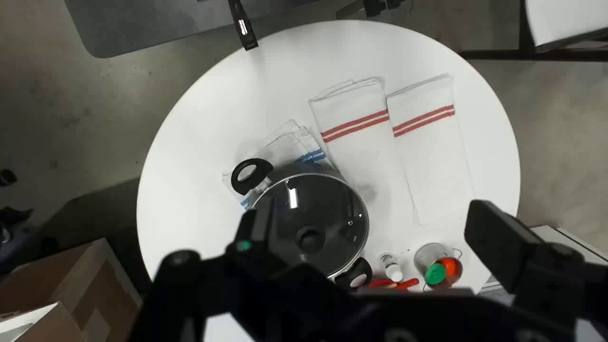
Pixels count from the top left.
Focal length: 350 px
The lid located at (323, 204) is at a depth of 68.1 centimeters.
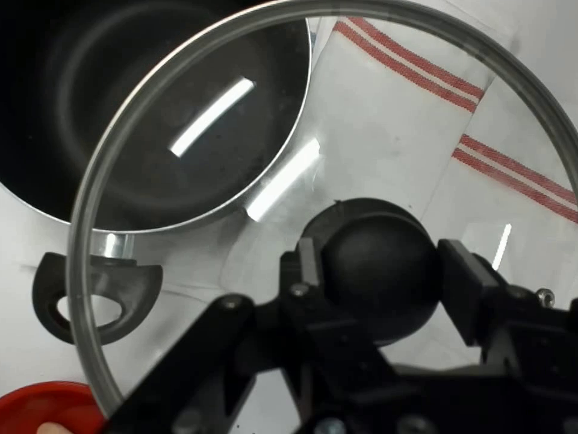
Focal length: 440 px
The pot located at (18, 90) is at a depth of 36.7 centimeters.
